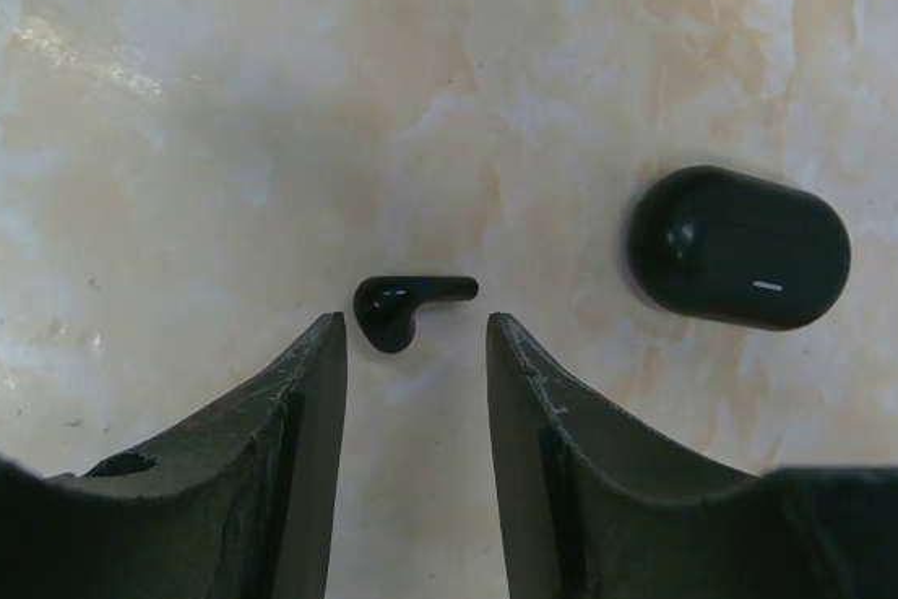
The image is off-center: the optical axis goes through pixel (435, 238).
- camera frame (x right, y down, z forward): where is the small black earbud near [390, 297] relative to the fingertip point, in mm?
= (-7, -7, 15)
